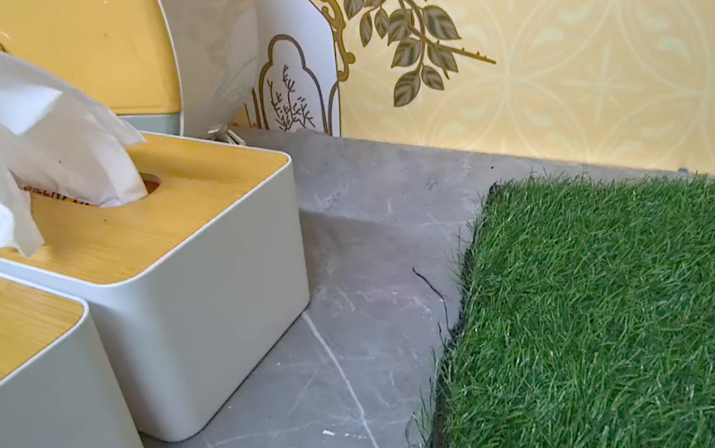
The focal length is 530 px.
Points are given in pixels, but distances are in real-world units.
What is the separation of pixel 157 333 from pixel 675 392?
0.815 feet

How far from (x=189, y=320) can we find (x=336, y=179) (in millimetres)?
275

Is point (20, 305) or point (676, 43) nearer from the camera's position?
point (20, 305)

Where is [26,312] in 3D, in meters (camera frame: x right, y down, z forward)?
(-0.125, 0.032, 0.224)

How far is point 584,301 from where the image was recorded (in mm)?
314

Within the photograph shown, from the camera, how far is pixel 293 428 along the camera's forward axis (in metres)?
0.274

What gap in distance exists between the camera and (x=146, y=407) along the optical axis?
0.878 feet

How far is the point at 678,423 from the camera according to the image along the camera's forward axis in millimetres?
233

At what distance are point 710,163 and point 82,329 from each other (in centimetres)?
52.5

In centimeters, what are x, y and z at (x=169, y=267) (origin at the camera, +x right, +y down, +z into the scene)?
(-7.9, 1.8, 24.4)

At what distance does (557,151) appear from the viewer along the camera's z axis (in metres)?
0.529

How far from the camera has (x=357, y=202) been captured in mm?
472

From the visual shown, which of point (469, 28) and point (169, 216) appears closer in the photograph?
point (169, 216)

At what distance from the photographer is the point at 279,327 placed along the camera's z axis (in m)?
0.328

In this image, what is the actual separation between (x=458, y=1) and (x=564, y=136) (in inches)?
6.32

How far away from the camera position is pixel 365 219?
44.6 cm

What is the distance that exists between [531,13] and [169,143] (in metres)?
0.336

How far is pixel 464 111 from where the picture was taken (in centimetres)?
54.9

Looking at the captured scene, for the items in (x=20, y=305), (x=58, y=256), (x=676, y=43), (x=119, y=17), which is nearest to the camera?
(x=20, y=305)

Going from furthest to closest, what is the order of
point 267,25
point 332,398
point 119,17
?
point 267,25
point 119,17
point 332,398

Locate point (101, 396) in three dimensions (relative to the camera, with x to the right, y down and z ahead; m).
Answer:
(-0.100, 0.065, 0.227)

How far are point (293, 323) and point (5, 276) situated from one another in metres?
0.148

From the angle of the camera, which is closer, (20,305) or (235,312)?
(20,305)
